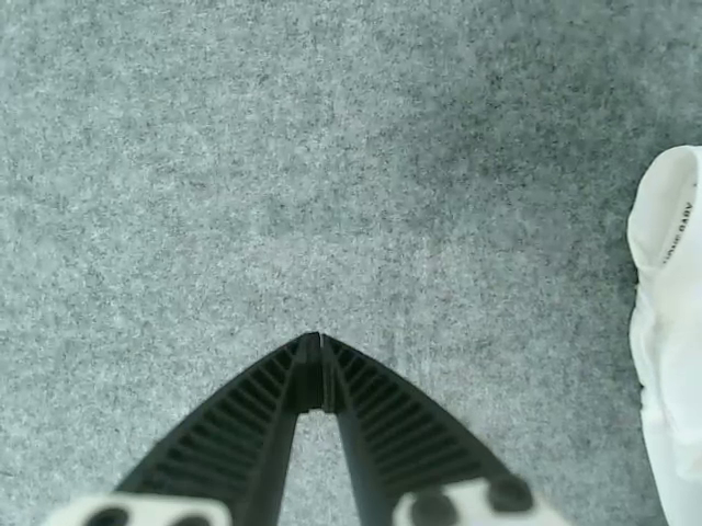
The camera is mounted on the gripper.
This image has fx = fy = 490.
As for the point at 98,435 and the point at 400,155, the farther away is the point at 98,435.
Measured from the camera, the point at 235,343 is 9.7 in away.
In this image, the depth of the point at 415,361 is roughly 9.2 in.
Along the camera's viewing axis, the point at 179,248 is 9.6 in out.
The depth of the point at 332,296 is 9.2 in.
Measured in 3D, the distance from the point at 400,155 to the point at 332,296 is 2.9 in.
